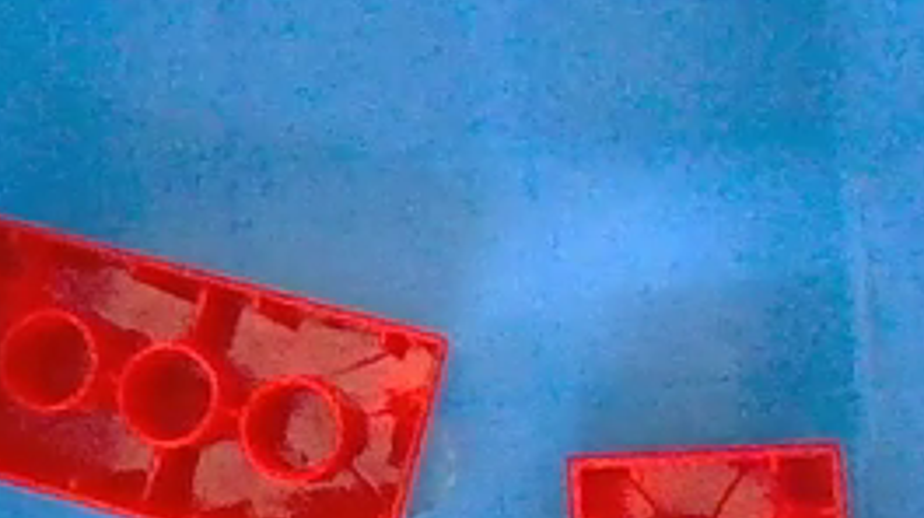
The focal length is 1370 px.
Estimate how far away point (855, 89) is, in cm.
17.2
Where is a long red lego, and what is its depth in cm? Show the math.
Pixel: (145, 390)
Opposite edges: (139, 516), (206, 273)
Span in the image = sqrt((206 - 139)^2 + (516 - 273)^2) = 252 px
Real span ≈ 3.1 cm
Depth = focal length * real span / span in the image = 1370 * 3.1 / 252 = 16.9 cm
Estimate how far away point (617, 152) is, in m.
0.185
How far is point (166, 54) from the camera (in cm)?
19.4
